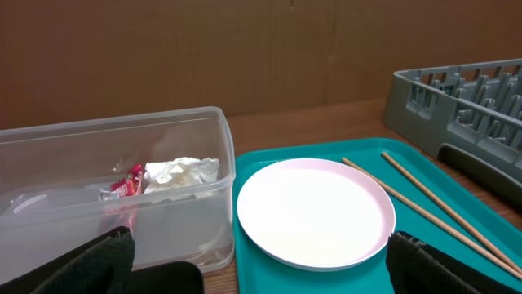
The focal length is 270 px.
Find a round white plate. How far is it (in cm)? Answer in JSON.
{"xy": [316, 211], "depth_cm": 33.5}
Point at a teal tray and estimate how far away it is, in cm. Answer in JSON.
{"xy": [267, 277], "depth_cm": 26.5}
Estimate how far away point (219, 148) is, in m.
0.351
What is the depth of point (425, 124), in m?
0.460
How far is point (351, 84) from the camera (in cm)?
65.0
